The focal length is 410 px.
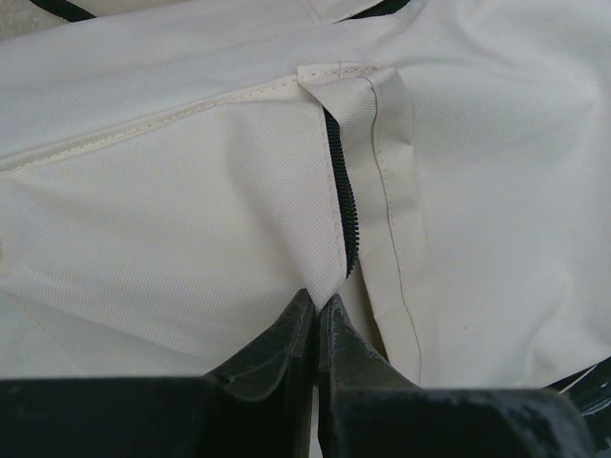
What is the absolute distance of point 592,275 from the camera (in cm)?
25.3

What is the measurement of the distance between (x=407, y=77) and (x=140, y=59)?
12.0 centimetres

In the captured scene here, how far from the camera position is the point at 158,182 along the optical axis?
6.52 inches

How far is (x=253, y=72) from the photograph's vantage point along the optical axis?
17.3 cm

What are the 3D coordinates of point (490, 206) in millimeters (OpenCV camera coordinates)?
(107, -13, 230)

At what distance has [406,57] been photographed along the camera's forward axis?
0.183 meters

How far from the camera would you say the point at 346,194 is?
14.5cm

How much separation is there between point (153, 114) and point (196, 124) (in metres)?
0.019

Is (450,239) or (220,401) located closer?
(220,401)

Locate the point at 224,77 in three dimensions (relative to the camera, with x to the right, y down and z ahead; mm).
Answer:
(-33, -62, 173)

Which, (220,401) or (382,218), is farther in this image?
(382,218)

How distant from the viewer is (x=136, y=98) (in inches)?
6.74

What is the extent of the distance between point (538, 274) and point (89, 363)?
260 mm

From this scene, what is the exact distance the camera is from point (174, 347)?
0.567 feet

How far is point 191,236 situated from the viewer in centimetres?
16.4

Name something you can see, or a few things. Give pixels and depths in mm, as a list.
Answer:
- open black zip (345, 205): 143 mm
- bag fabric (169, 191): 166 mm

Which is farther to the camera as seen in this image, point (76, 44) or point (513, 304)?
point (513, 304)
